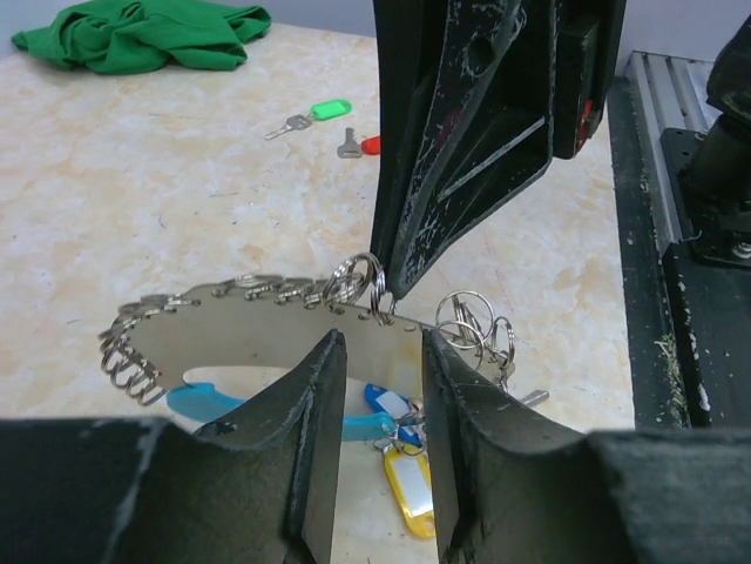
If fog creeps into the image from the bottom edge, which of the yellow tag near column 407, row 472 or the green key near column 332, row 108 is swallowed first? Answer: the yellow tag
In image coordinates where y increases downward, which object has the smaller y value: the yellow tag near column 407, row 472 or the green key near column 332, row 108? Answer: the green key
